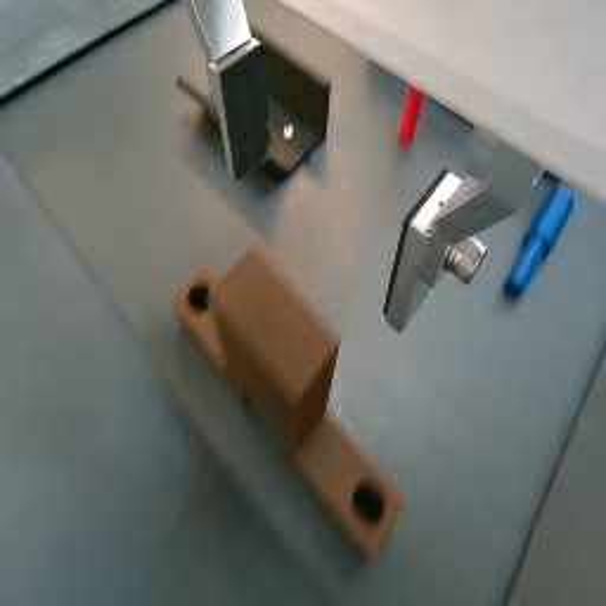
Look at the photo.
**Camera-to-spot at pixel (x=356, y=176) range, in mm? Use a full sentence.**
The camera is separated from the spot at pixel (x=356, y=176) by 353 mm.

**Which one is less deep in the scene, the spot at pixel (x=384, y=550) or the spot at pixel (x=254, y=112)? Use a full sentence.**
Comparing the spot at pixel (x=384, y=550) and the spot at pixel (x=254, y=112), the smaller distance from the camera belongs to the spot at pixel (x=254, y=112).

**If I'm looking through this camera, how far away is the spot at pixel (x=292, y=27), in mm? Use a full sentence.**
The spot at pixel (x=292, y=27) is at a depth of 449 mm.

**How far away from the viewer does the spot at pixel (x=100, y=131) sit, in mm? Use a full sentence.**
From the viewpoint of this photo, the spot at pixel (x=100, y=131) is 370 mm away.

